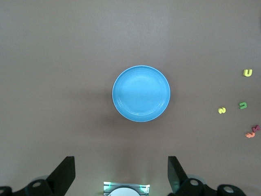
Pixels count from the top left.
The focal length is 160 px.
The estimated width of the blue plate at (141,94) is 19.7 centimetres.
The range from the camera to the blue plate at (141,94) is 55.5 centimetres.
